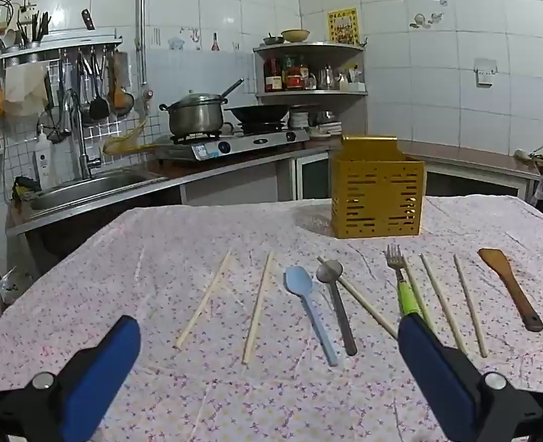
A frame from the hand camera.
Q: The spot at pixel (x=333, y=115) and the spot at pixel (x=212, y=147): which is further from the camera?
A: the spot at pixel (x=333, y=115)
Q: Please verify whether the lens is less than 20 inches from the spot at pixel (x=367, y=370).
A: yes
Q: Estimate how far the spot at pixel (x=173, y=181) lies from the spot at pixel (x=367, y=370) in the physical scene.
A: 35.9 inches
